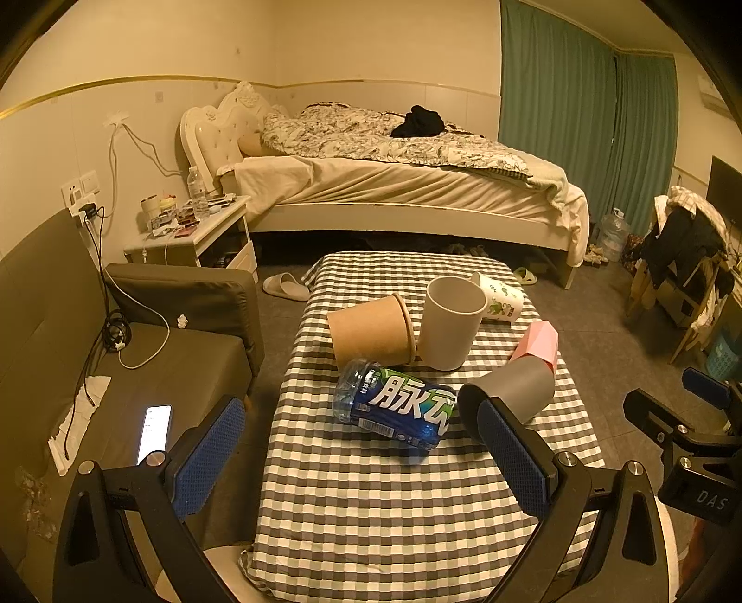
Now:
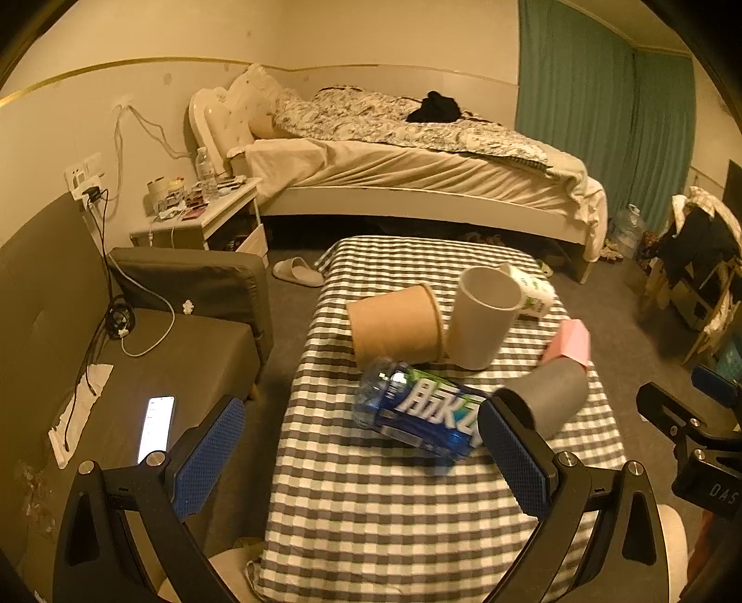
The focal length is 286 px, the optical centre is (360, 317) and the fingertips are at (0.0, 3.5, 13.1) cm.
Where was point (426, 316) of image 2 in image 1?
[398, 323]
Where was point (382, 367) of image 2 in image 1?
[358, 368]
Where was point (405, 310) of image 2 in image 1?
[378, 318]
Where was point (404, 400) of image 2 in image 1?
[376, 395]
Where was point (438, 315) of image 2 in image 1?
[408, 321]
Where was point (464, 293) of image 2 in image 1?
[431, 301]
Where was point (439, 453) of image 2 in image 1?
[411, 443]
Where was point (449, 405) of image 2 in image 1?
[417, 398]
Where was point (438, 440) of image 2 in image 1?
[409, 431]
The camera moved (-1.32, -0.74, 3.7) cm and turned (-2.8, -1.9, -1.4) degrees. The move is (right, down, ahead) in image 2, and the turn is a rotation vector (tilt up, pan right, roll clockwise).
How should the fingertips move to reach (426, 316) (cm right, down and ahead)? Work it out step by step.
In image 1: (398, 323)
Lens distortion: too large to triangulate
Depth ≈ 26.8 cm
Right of the camera ≈ 6.4 cm
Down from the camera ≈ -0.1 cm
Offset = (right, down, depth) − fingertips = (6.4, -0.1, 26.8) − (0.0, 3.5, 13.1) = (6.4, -3.6, 13.7) cm
If I closed now, would that point be between the fingertips? no
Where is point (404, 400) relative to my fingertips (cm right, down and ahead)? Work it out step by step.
In image 1: (376, 395)
Lens distortion: too large to triangulate
Depth ≈ 21.5 cm
Right of the camera ≈ 3.5 cm
Down from the camera ≈ 6.5 cm
Offset = (right, down, depth) − fingertips = (3.5, 6.5, 21.5) − (0.0, 3.5, 13.1) = (3.5, 3.0, 8.4) cm
If I closed now, would that point be between the fingertips? no
